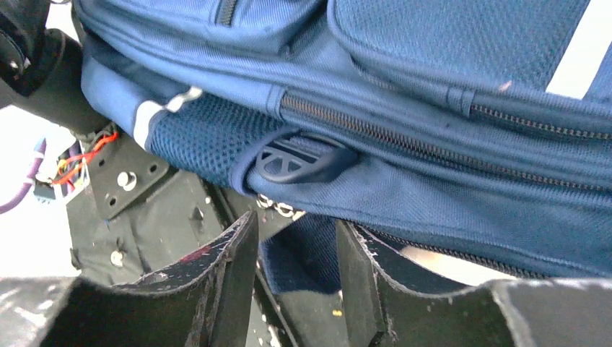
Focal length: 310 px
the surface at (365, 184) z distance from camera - 125 mm
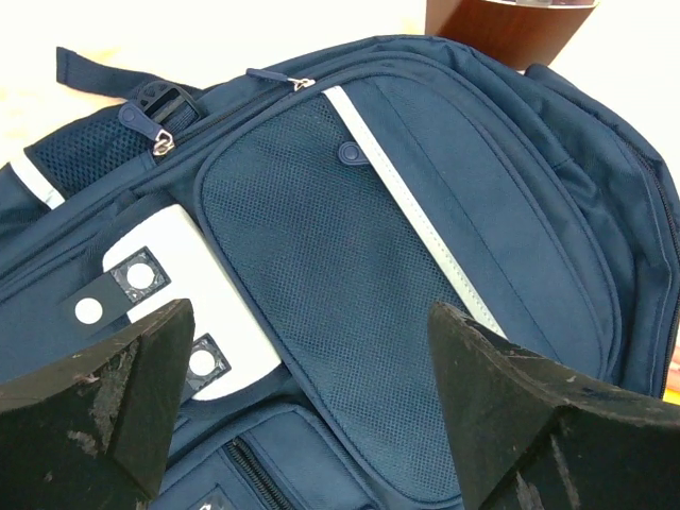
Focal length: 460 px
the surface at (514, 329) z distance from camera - 262 mm
